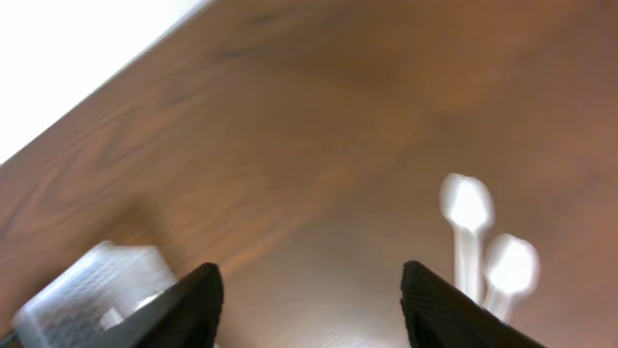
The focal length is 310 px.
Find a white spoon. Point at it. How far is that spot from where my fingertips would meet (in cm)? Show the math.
Where the fingertips would meet: at (305, 287), depth: about 9.5 cm
White spoon: at (466, 204), depth: about 37.5 cm
Ahead = object depth - fingertip depth = 37.5 - 9.5 = 28.0 cm
Right of the fingertips: about 19.4 cm
Down from the fingertips: about 0.3 cm
Total distance = sqrt(ahead^2 + right^2 + down^2) = sqrt(28.0^2 + 19.4^2 + 0.3^2) = 34.1 cm
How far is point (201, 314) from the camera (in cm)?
8.0
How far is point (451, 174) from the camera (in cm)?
38.3
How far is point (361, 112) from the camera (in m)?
0.41
